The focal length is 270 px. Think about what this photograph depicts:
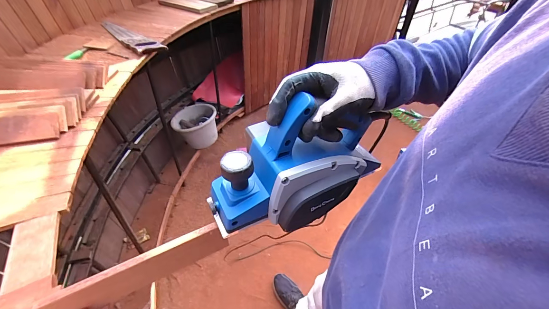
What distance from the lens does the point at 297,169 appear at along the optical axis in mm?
334

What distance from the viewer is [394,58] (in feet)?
1.097

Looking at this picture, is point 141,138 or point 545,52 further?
point 141,138

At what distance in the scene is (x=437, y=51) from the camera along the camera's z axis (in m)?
0.362

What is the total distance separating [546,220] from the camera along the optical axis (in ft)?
0.427

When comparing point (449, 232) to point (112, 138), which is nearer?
point (449, 232)

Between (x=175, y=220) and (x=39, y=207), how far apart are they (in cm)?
97.1

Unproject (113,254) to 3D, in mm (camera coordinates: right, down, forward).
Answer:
(-743, 458, 1235)

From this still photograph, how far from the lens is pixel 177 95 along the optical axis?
70.46 inches

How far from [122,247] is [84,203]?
0.990 ft

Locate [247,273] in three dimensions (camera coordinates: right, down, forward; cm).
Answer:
(-12.8, 55.8, 125.7)

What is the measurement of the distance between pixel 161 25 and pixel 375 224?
4.253 ft

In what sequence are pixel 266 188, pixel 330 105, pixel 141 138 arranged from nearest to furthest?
pixel 330 105, pixel 266 188, pixel 141 138

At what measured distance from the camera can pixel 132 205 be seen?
1407mm

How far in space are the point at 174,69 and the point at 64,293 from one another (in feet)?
5.507

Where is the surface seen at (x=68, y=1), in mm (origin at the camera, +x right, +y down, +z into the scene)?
(-879, -652, 1146)

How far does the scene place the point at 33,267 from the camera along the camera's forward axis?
420 mm

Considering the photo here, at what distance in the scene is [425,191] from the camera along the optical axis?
8.58 inches

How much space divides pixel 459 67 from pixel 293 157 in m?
0.253

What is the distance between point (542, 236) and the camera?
0.127 meters

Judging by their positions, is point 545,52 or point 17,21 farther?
point 17,21

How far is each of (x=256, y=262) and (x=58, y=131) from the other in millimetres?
969

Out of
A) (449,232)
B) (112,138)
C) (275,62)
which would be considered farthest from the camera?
(275,62)
